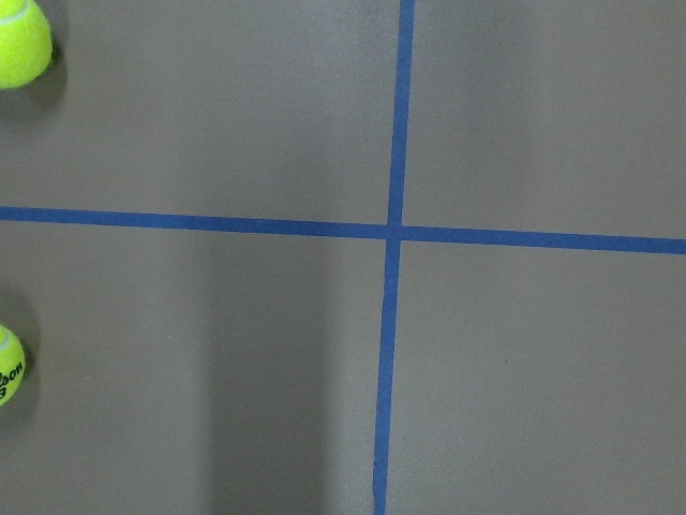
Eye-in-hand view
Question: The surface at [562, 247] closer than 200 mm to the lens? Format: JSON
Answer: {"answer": false}

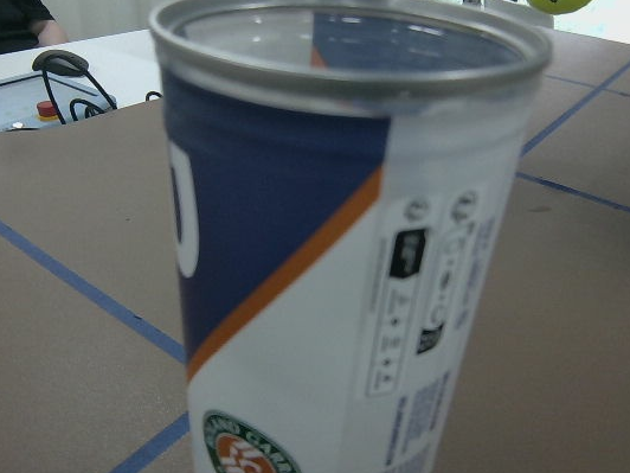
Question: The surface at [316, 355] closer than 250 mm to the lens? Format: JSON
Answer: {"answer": true}

